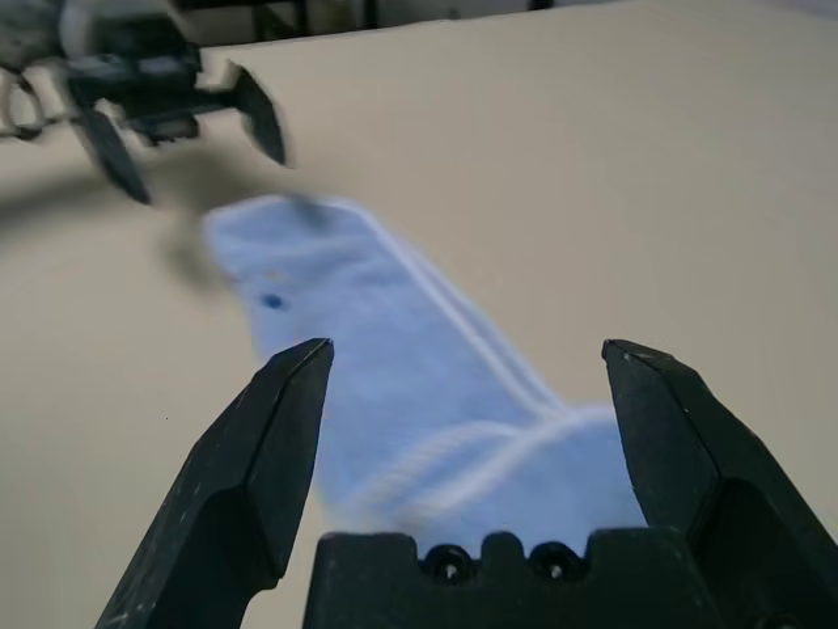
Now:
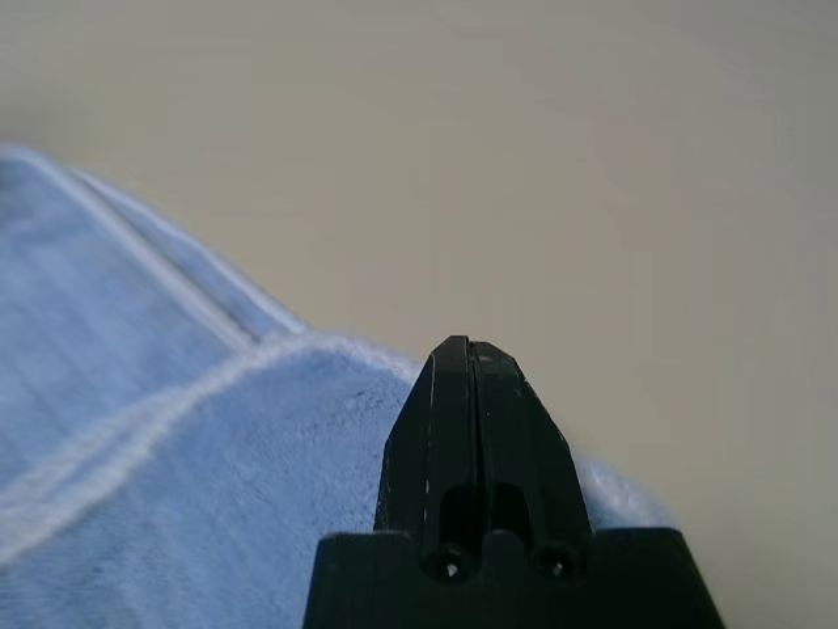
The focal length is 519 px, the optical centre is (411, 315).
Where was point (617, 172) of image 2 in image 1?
[791, 359]
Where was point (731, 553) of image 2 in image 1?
out of view
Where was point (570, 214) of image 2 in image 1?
[749, 383]
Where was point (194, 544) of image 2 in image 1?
[497, 531]
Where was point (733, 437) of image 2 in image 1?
out of view
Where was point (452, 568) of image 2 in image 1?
on the gripper
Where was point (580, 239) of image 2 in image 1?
[756, 405]
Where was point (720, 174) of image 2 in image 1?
out of view
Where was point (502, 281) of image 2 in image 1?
hidden
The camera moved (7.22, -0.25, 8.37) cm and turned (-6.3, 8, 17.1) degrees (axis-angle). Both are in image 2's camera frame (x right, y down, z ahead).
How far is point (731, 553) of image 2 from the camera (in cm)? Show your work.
In image 1: out of view, so can't triangulate
Estimated depth ≈ 12.0 cm
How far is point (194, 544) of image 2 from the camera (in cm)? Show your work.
In image 1: (497, 531)
Lens distortion: small
Without the rotation = (497, 531) rotated by (6.3, -8, -17.1) degrees = (471, 442)
Parallax in x = 471 − 194 = 277 px
Pixels from centre = 471 − 411 = 60 px
Depth = (focal length × move right − pixels from centre × move ahead) / parallax = (519 × 7.22 − 60 × 8.37) / 277 = (3747.18 − 502.2) / 277 = 3244.98 / 277 = 11.7 cm
